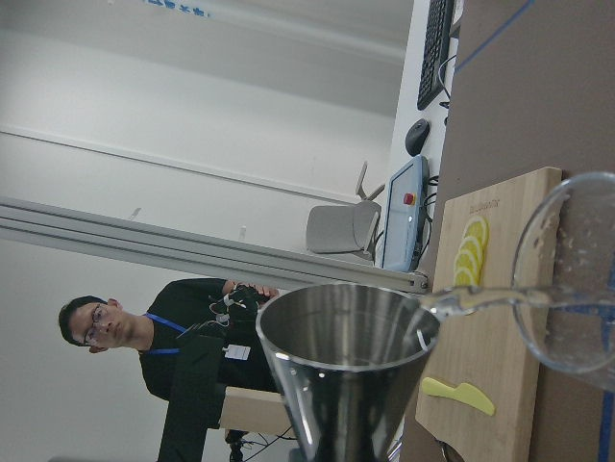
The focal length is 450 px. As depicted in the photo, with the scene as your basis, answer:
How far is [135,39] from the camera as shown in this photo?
8.639ft

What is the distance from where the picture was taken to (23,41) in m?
2.541

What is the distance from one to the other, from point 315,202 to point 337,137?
0.437 meters

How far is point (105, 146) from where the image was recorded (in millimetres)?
2544

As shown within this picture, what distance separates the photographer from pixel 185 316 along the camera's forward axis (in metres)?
1.775

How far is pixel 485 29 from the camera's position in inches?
27.59

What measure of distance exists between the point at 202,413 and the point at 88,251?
0.765 meters

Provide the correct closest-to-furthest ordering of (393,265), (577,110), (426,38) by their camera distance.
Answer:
(577,110), (393,265), (426,38)

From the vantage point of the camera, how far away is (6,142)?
8.112 ft

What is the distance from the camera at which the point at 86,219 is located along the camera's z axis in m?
0.666

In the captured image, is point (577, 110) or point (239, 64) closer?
point (577, 110)

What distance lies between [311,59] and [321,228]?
3.793ft

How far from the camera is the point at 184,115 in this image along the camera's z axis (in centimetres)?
263.8

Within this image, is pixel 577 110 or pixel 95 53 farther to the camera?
pixel 95 53

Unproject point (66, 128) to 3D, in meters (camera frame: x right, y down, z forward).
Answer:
(-1.368, -0.595, 2.531)

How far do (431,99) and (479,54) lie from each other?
1.598 ft

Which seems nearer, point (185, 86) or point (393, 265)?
point (393, 265)

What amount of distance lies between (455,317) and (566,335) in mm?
454

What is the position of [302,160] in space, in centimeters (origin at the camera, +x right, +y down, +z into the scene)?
(-3.5, -44.5, 272.0)

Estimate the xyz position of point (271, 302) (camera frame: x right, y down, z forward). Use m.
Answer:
(-0.016, 0.031, 0.199)

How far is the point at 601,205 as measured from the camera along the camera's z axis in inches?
5.63

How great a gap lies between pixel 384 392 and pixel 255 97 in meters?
2.721

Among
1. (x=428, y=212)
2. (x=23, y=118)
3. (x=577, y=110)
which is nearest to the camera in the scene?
(x=577, y=110)
